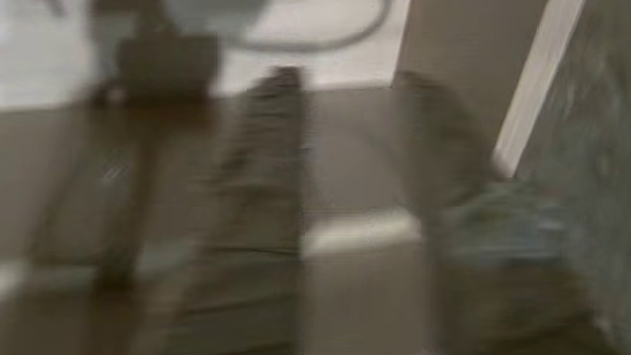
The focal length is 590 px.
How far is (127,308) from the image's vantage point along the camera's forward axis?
0.24 meters

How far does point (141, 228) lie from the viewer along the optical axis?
0.27m

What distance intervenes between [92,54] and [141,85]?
3.6 cm

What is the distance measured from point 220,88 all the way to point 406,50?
12.6 centimetres

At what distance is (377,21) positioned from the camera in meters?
0.38

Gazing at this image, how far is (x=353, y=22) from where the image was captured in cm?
37.5

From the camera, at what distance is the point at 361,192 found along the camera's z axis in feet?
1.06

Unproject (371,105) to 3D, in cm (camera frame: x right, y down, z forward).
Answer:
(3.7, -4.9, 40.0)

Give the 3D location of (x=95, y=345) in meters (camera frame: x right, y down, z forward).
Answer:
(-0.084, 0.064, 0.230)

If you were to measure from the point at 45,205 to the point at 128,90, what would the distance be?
105 millimetres

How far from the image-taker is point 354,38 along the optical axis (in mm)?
385

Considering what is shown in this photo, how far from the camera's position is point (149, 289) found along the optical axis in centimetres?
24.8

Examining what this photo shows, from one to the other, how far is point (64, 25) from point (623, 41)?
0.30 meters

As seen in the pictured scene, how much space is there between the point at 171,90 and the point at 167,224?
11.4 cm

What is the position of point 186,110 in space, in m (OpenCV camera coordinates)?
(-0.080, -0.041, 0.361)

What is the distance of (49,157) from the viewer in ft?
0.95

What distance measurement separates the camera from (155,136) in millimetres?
318
